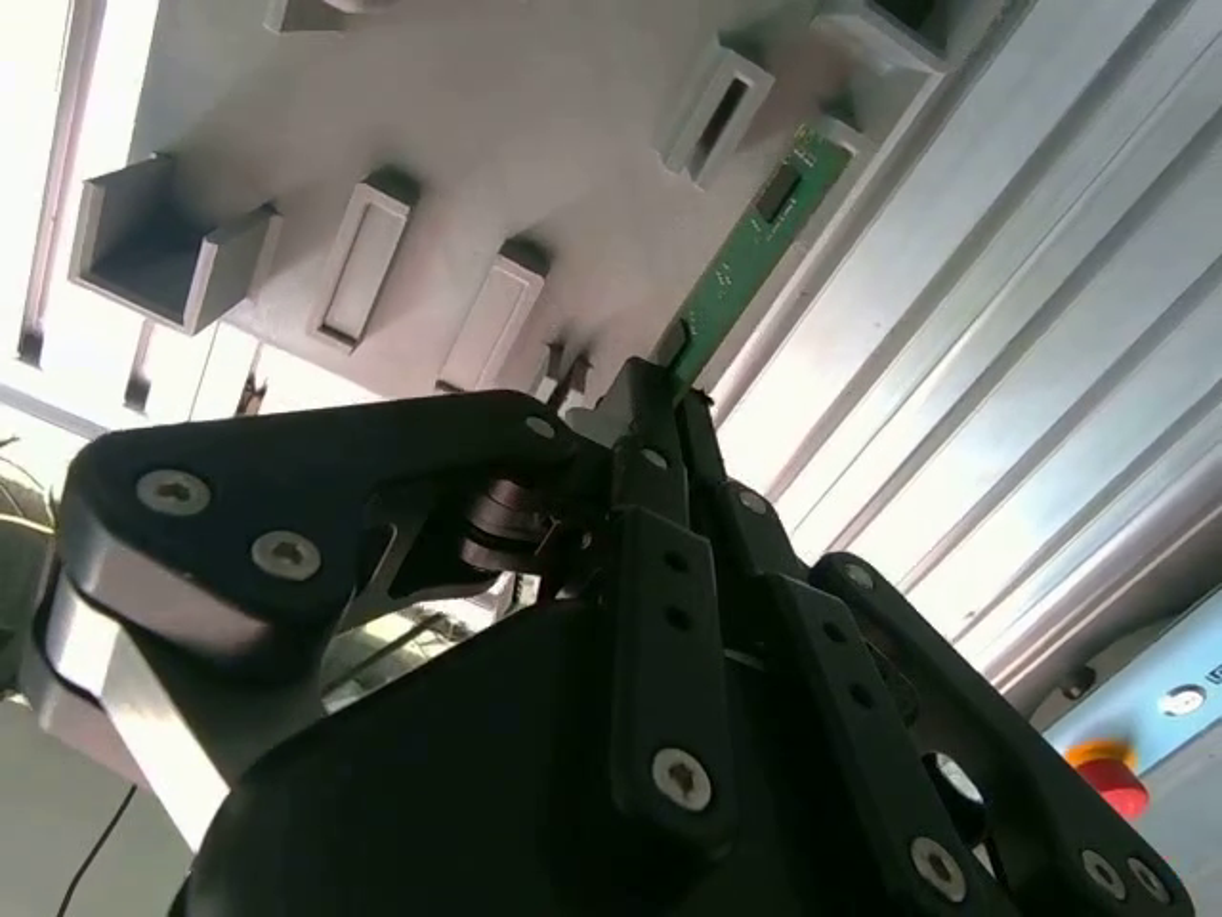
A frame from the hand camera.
- Length of the green board located at 791,195 (longest side)? Reply in plain English.
- The longest measurement of the green board located at 791,195 is around 58 millimeters.
- what is distance of the green board located at 791,195 to the camera
Reply in plain English.
- The camera's distance to the green board located at 791,195 comes out to 162 millimeters.
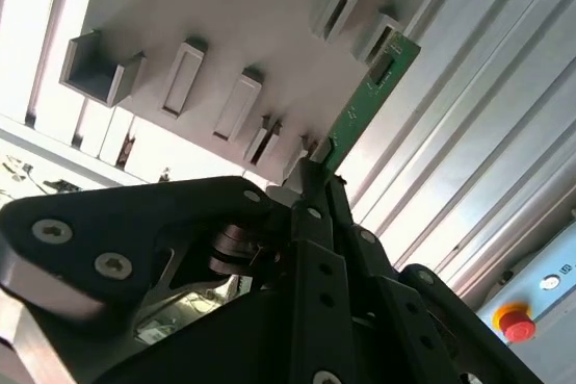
- what is distance of the green board located at 393,61 to the camera
Reply in plain English.
- The camera's distance to the green board located at 393,61 comes out to 161 millimeters.
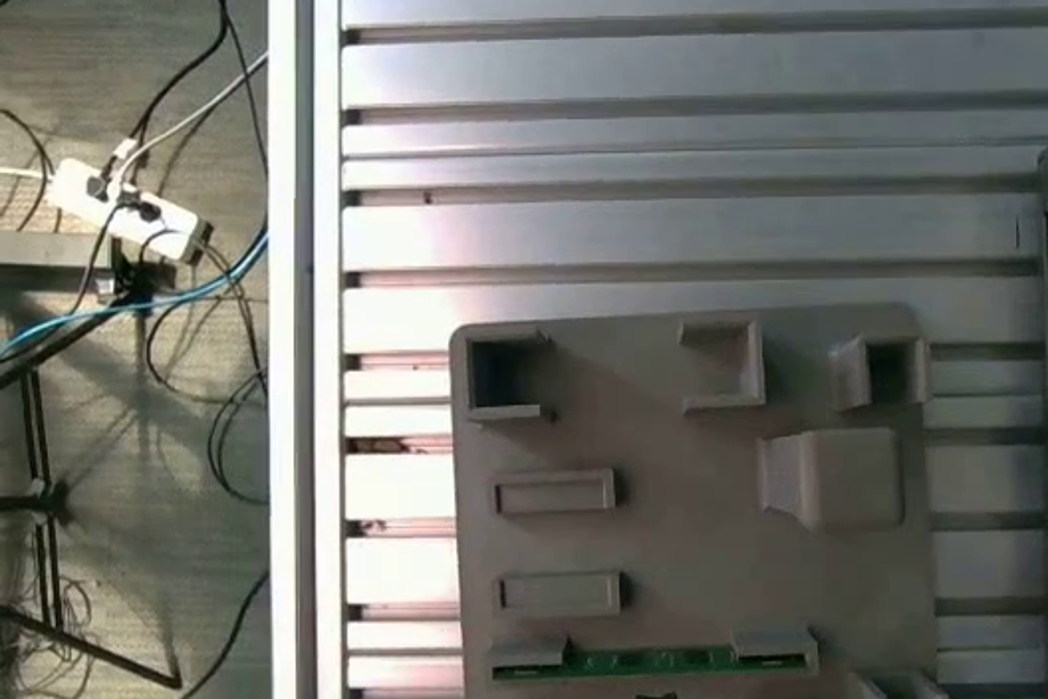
- what is distance of the socket located at 139,223 to the camera
Reply in plain English.
- The camera's distance to the socket located at 139,223 comes out to 1206 millimeters.
